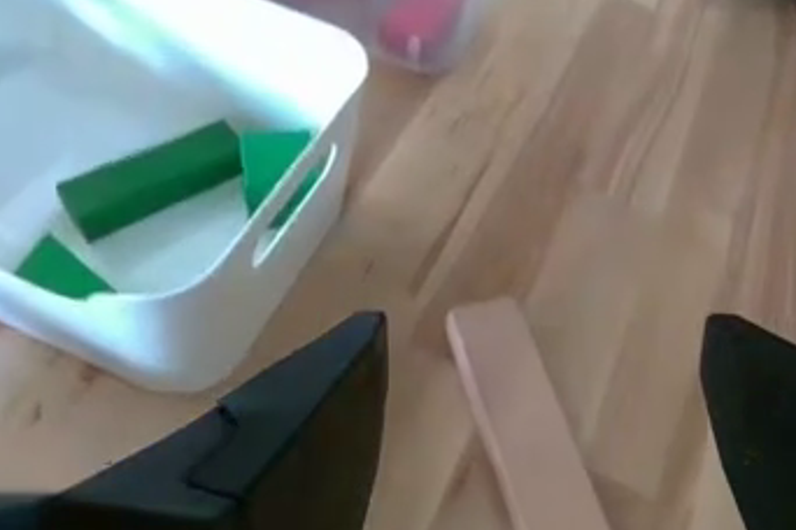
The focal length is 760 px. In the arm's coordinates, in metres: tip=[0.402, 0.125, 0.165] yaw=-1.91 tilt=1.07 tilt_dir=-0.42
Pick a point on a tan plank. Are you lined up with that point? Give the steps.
Tan plank: at (531, 459)
Going straight down, the gripper lands: below the image
Error right in the image ≈ 0.027 m
Error up in the image ≈ 0.055 m
Image right, in the arm's axes = (cos(yaw), sin(yaw)) = (cos(-1.91), sin(-1.91)) = (-0.333, -0.943)
Image up, in the arm's axes = (-sin(yaw), cos(yaw)) = (0.943, -0.333)
Move = error right × image right + error up × image up = 0.027 × (-0.333, -0.943) + 0.055 × (0.943, -0.333) = (0.043, -0.044) m
New position = tip + move = (0.402, 0.125) + (0.043, -0.044) = (0.445, 0.081) m
Distance to move = √(0.043² + (-0.044)²) = 0.062 m
Lined up (within 0.02 m)? 0.062 ≥ 0.02, so no
